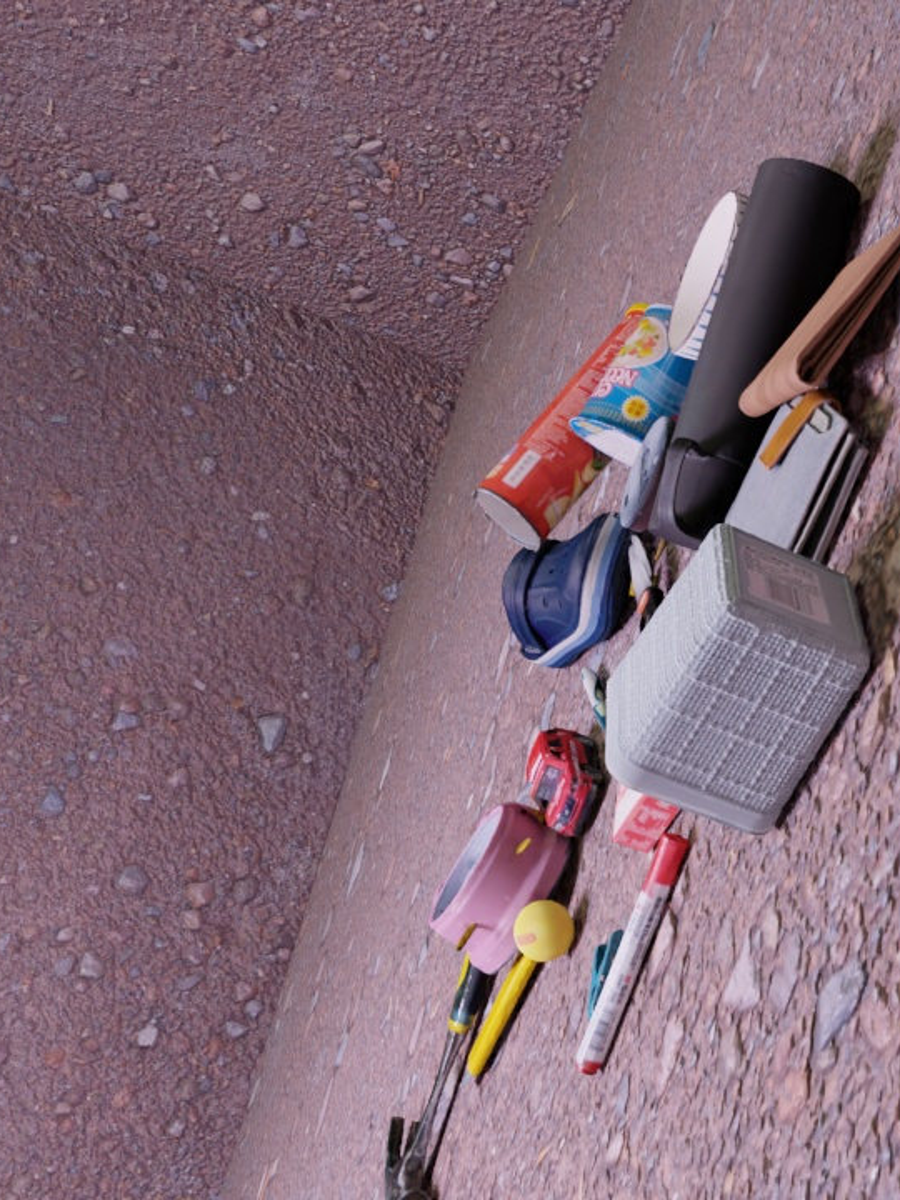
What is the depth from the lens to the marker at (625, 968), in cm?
86.1
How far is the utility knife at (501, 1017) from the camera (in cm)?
110.6
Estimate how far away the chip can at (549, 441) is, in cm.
123.3
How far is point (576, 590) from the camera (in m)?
1.218
